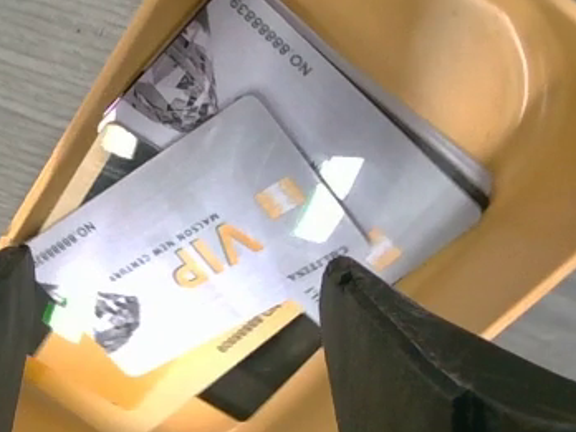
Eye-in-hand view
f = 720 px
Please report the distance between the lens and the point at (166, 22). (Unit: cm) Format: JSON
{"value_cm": 15.1}
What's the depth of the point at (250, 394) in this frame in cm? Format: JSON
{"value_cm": 22.5}
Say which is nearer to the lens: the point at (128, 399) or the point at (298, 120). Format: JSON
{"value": "point at (298, 120)"}
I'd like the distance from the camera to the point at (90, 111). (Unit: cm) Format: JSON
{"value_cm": 14.1}
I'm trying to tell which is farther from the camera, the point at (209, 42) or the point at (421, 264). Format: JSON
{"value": "point at (421, 264)"}
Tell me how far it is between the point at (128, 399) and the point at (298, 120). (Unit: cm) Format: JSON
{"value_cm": 10.9}
